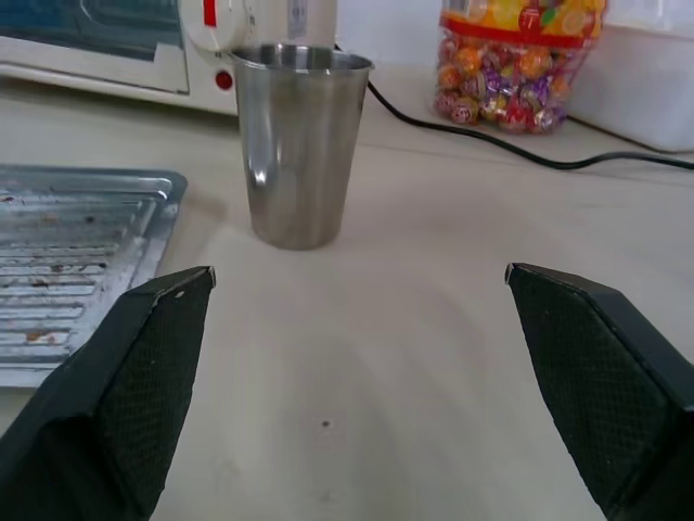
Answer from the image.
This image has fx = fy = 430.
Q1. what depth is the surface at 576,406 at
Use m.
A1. Roughly 0.075 m from the viewpoint.

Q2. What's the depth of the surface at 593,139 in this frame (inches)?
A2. Estimated at 16.6 in.

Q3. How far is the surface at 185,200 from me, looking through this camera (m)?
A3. About 0.263 m.

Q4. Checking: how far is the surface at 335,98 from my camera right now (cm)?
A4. Depth: 18.1 cm.

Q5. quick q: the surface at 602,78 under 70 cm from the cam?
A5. yep

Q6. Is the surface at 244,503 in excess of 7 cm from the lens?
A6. yep

